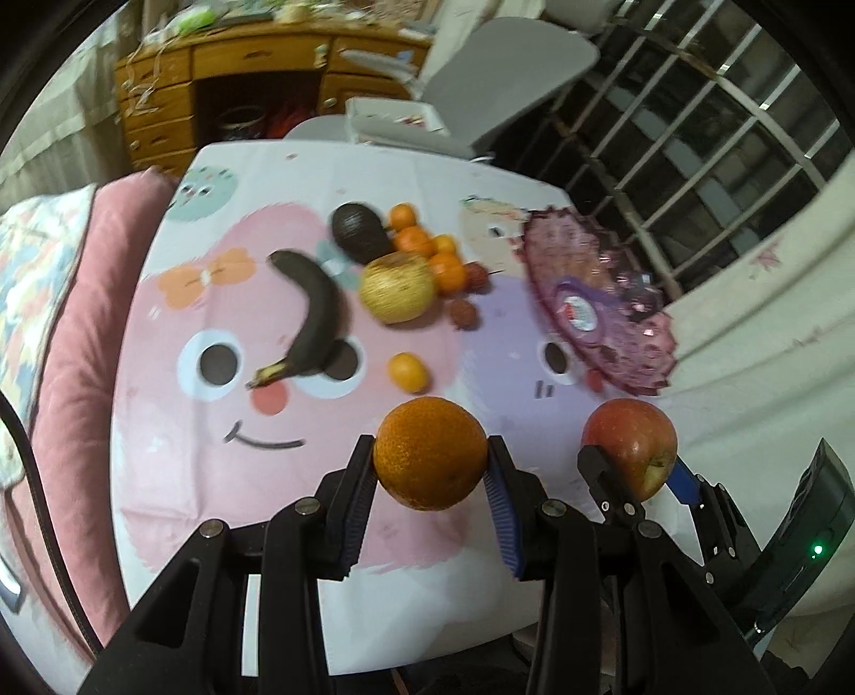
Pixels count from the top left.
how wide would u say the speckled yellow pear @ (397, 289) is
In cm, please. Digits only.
6.9

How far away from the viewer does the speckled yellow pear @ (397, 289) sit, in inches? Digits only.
10.8

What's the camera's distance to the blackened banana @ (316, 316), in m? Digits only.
0.271

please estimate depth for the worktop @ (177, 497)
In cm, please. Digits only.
19.6

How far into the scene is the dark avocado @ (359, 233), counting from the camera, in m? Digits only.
0.299

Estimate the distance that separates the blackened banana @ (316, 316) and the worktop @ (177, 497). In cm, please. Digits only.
20.1

